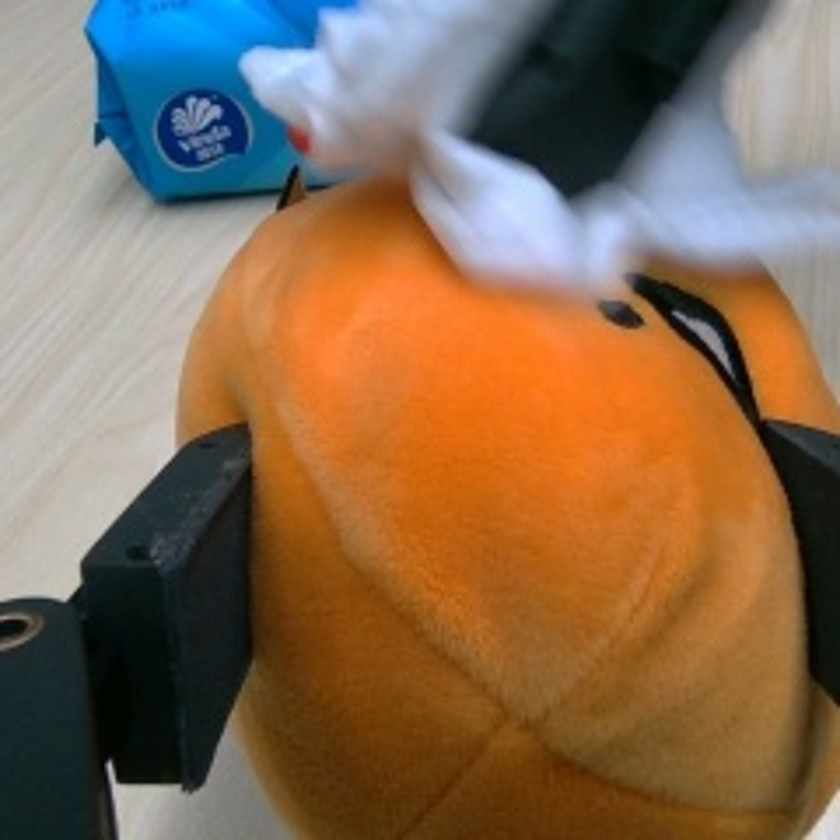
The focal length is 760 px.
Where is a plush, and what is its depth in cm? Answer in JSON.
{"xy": [526, 677], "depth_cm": 6.7}
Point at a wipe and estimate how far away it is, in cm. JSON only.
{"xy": [187, 127], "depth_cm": 27.5}
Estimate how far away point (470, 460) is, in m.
0.07
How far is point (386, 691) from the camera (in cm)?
7.2
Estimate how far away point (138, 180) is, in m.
0.30
